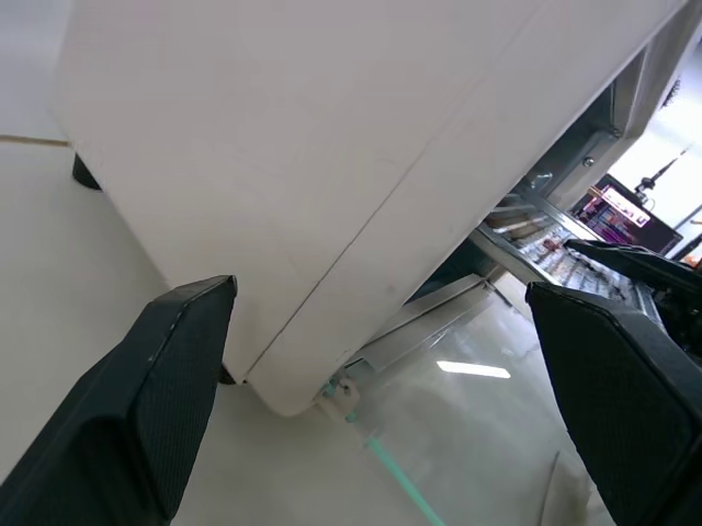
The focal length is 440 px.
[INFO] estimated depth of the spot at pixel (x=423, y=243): 0.106 metres
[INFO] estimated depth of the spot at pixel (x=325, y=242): 0.116 metres
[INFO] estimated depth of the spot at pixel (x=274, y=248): 0.124 metres
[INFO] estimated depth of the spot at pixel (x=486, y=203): 0.099 metres
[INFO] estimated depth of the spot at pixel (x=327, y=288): 0.118 metres
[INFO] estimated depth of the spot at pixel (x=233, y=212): 0.130 metres
